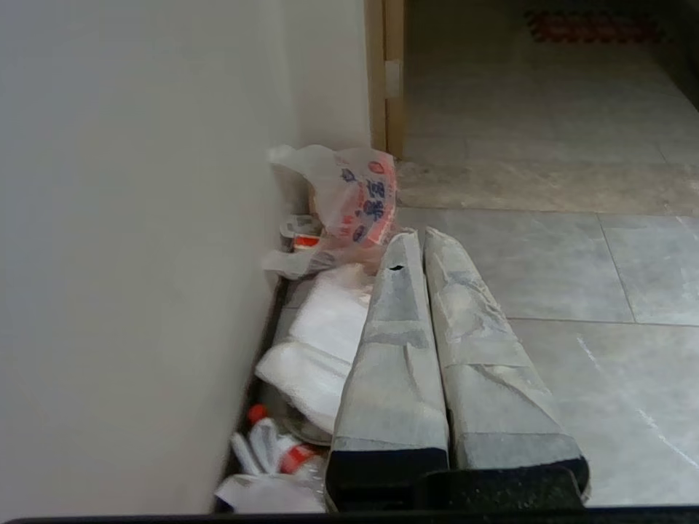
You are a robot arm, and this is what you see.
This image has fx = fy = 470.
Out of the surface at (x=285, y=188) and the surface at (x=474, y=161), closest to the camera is the surface at (x=285, y=188).
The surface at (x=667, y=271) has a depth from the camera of 1071 mm.
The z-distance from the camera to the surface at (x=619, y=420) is 829 mm.
